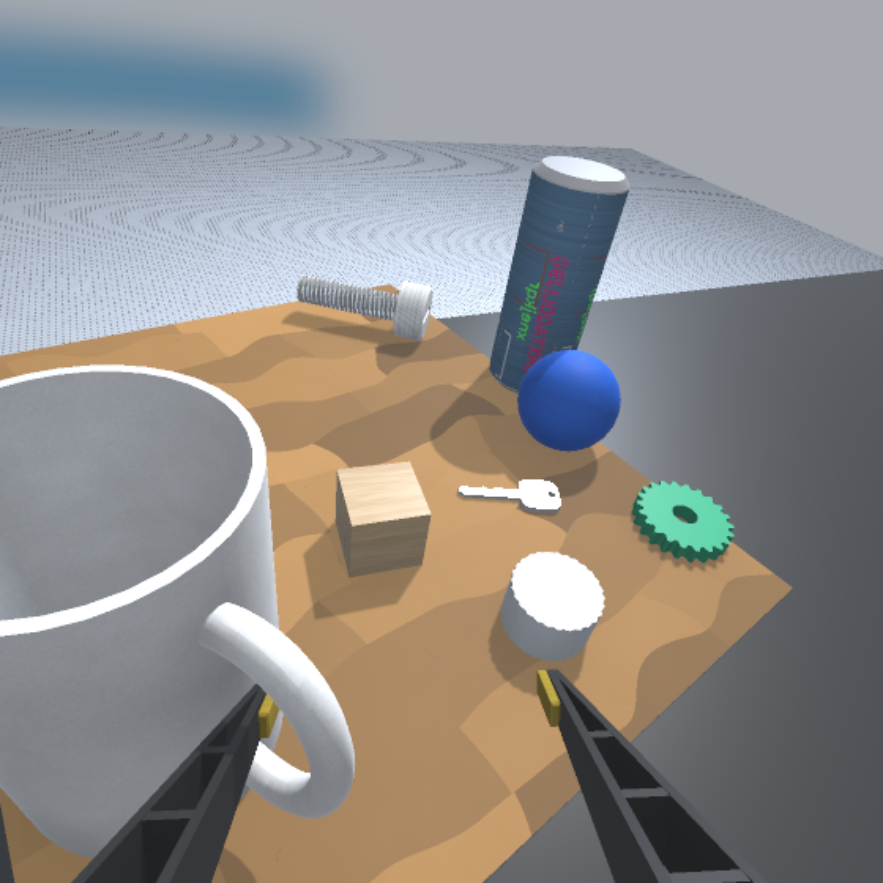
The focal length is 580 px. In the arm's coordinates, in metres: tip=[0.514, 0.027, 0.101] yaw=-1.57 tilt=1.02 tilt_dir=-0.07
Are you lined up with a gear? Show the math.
Gear: at (678, 536)
Where the gripper would land if lowered vertically: (390, 785)
Offset right in the image ≈ 0.139 m
Offset up in the image ≈ 0.107 m
Image right, in the arm's axes = (cos(yaw), sin(yaw)) = (cos(-1.57), sin(-1.57)) = (0.001, -1.000)
Image up, in the arm's axes = (-sin(yaw), cos(yaw)) = (1.000, 0.001)
Move = offset right × image right + offset up × image up = 0.139 × (0.001, -1.000) + 0.107 × (1.000, 0.001) = (0.107, -0.139) m
Goal = tip + move = (0.514, 0.027) + (0.107, -0.139) = (0.621, -0.112) m
Length of the move = √(0.107² + (-0.139)²) = 0.175 m
Lined up (within 0.02 m)? 0.175 ≥ 0.02, so no
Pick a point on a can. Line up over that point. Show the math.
Can: at (555, 262)
Where the gripper would land if lowered vertically: (390, 785)
Offset right in the image ≈ 0.079 m
Offset up in the image ≈ 0.228 m
Image right, in the arm's axes = (cos(yaw), sin(yaw)) = (cos(-1.57), sin(-1.57)) = (0.001, -1.000)
Image up, in the arm's axes = (-sin(yaw), cos(yaw)) = (1.000, 0.001)
Move = offset right × image right + offset up × image up = 0.079 × (0.001, -1.000) + 0.228 × (1.000, 0.001) = (0.228, -0.079) m
Goal = tip + move = (0.514, 0.027) + (0.228, -0.079) = (0.742, -0.052) m
Length of the move = √(0.228² + (-0.079)²) = 0.241 m
Lined up to begin with (within 0.02 m)? 0.241 ≥ 0.02, so no
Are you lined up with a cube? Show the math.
Cube: at (380, 517)
Where the gripper would land if lowered vertically: (390, 785)
Offset right in the image ≈ -0.008 m
Offset up in the image ≈ 0.086 m
Image right, in the arm's axes = (cos(yaw), sin(yaw)) = (cos(-1.57), sin(-1.57)) = (0.001, -1.000)
Image up, in the arm's axes = (-sin(yaw), cos(yaw)) = (1.000, 0.001)
Move = offset right × image right + offset up × image up = -0.008 × (0.001, -1.000) + 0.086 × (1.000, 0.001) = (0.086, 0.008) m
Goal = tip + move = (0.514, 0.027) + (0.086, 0.008) = (0.600, 0.035) m
Length of the move = √(0.086² + 0.008²) = 0.086 m
Lined up (within 0.02 m)? 0.086 ≥ 0.02, so no
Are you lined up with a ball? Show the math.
Ball: at (568, 401)
Where the gripper would land if lowered vertically: (390, 785)
Offset right in the image ≈ 0.086 m
Offset up in the image ≈ 0.165 m
Image right, in the arm's axes = (cos(yaw), sin(yaw)) = (cos(-1.57), sin(-1.57)) = (0.001, -1.000)
Image up, in the arm's axes = (-sin(yaw), cos(yaw)) = (1.000, 0.001)
Move = offset right × image right + offset up × image up = 0.086 × (0.001, -1.000) + 0.165 × (1.000, 0.001) = (0.165, -0.086) m
Goal = tip + move = (0.514, 0.027) + (0.165, -0.086) = (0.679, -0.059) m
Length of the move = √(0.165² + (-0.086)²) = 0.186 m
Lined up (within 0.02 m)? 0.186 ≥ 0.02, so no
